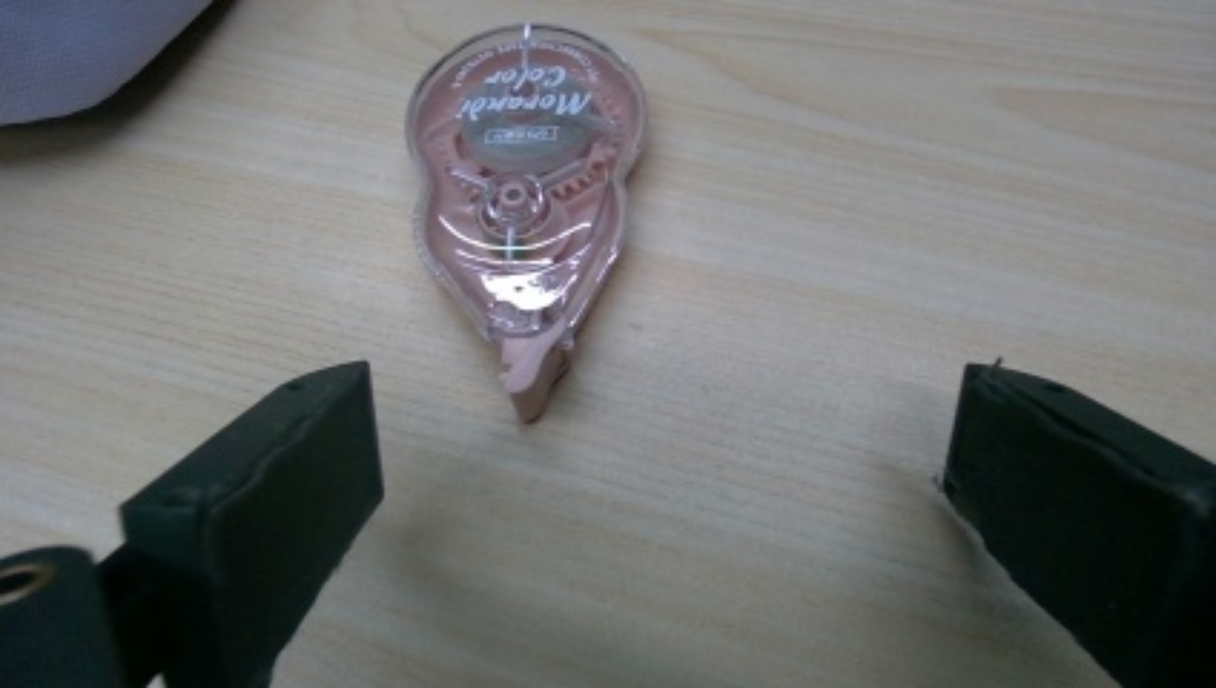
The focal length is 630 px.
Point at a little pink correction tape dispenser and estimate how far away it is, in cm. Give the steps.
Location: (526, 124)
Edge pixels: (420, 201), (620, 239)
Apparent size = sqrt((620 - 420)^2 + (239 - 201)^2) = 204 px
True size ≈ 4.0 cm
Distance from the camera = focal length * true size / apparent size = 630 * 4.0 / 204 = 12.4 cm
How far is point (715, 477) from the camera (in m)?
0.105
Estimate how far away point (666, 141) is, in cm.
14.3
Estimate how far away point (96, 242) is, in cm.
13.6
